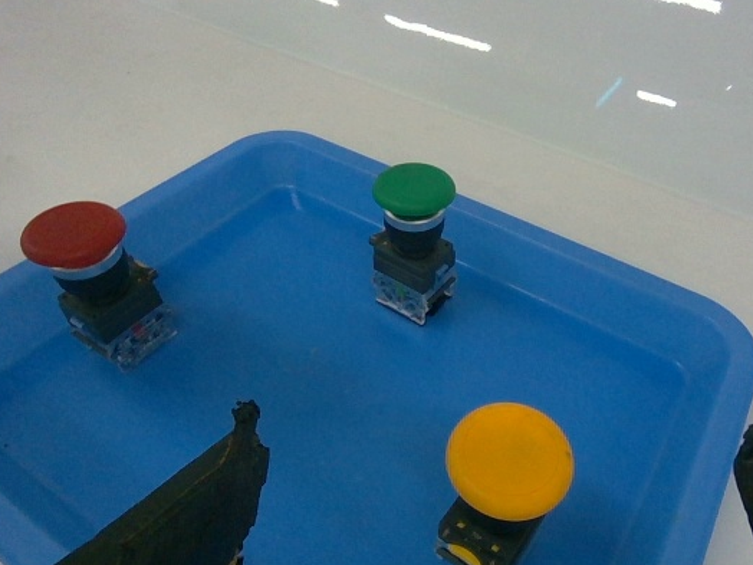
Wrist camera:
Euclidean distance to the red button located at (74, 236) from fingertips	0.214 meters
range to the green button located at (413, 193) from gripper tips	0.175 meters
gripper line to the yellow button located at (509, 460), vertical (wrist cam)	down by 0.051 meters
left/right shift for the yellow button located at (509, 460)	right by 0.008 meters
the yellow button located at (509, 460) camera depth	0.168 meters
